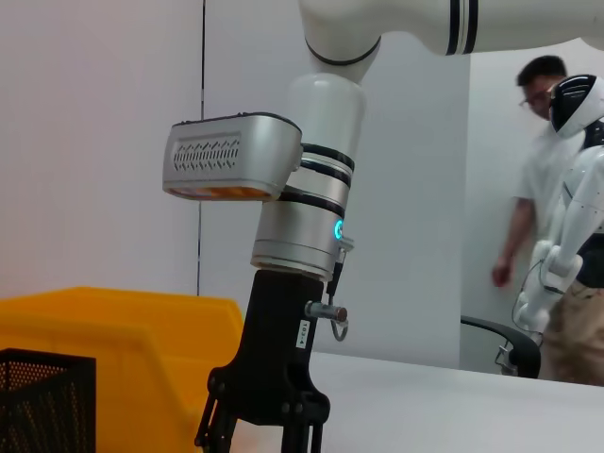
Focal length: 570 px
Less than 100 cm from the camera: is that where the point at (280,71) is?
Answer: yes
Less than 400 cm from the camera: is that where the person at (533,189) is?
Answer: yes
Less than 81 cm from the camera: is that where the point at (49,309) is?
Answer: yes
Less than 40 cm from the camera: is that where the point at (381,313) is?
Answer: no
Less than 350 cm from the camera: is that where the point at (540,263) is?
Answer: yes
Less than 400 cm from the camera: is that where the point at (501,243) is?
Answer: yes
